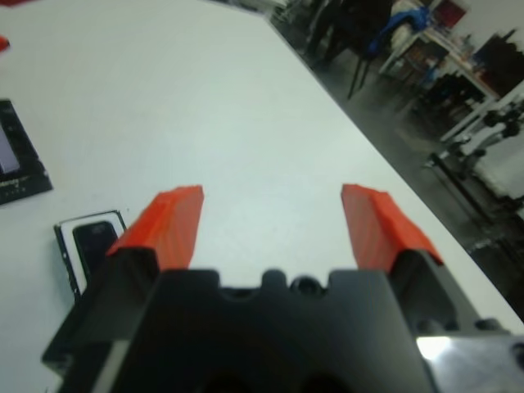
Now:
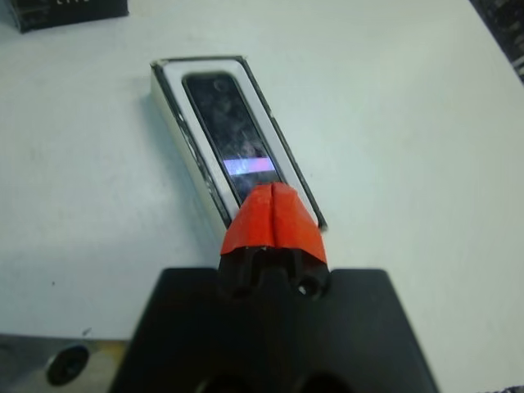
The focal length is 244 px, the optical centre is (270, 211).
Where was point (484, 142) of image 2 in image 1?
[337, 225]
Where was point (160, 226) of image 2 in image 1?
[48, 321]
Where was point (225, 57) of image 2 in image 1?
[105, 212]
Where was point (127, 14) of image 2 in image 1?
[52, 188]
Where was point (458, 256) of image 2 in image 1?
hidden
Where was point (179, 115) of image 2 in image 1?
[64, 254]
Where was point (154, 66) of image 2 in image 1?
[55, 226]
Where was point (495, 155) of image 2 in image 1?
[349, 234]
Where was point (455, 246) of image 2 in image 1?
hidden
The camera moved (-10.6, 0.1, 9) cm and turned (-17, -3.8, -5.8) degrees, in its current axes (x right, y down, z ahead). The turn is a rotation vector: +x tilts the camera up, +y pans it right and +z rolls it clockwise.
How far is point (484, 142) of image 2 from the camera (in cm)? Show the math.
Match in image 1: (337, 225)
Lens distortion: small
Without the rotation = (337, 225) rotated by (17, 3.8, 5.8) degrees = (359, 159)
Shift in x = 359 − 484 = -125 px
Pixels from centre = 359 − 270 = 89 px
Depth = (focal length × move right − pixels from centre × move ahead) ÷ shift = (244 × (-10.6) − 89 × 9) ÷ (-125) = (-2586.4 − 801) ÷ (-125) = -3387.4 ÷ (-125) = 27.1 cm
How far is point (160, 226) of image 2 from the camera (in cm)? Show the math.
Match in image 1: (48, 321)
Lens distortion: small
Without the rotation = (48, 321) rotated by (17, 3.8, 5.8) degrees = (84, 220)
Shift in x = 84 − 160 = -76 px
Pixels from centre = 84 − 270 = -186 px
Depth = (focal length × move right − pixels from centre × move ahead) ÷ shift = (244 × (-10.6) − (-186) × 9) ÷ (-76) = (-2586.4 − (-1674)) ÷ (-76) = -912.4 ÷ (-76) = 12.0 cm
